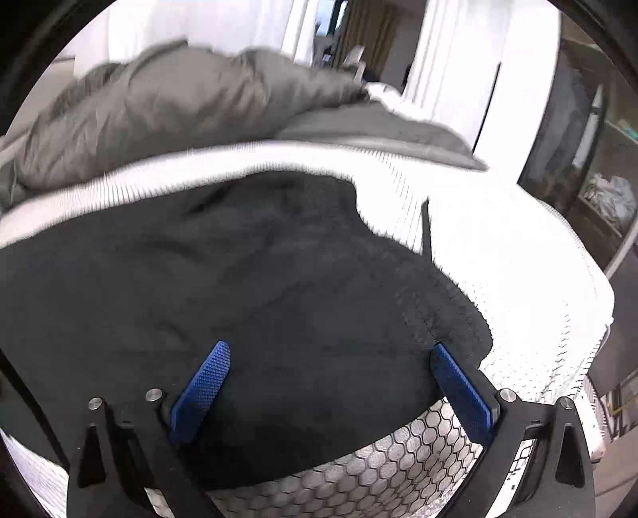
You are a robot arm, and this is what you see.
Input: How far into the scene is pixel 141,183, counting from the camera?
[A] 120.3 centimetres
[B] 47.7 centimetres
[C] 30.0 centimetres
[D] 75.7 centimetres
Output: [C] 30.0 centimetres
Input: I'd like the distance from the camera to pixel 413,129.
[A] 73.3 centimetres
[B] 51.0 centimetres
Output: [B] 51.0 centimetres
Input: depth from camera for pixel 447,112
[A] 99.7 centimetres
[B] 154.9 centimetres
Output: [B] 154.9 centimetres
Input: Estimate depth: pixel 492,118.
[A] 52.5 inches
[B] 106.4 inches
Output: [A] 52.5 inches
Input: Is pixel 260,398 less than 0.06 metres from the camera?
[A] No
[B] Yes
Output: [A] No
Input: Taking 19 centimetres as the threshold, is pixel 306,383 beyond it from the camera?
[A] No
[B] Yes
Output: [A] No
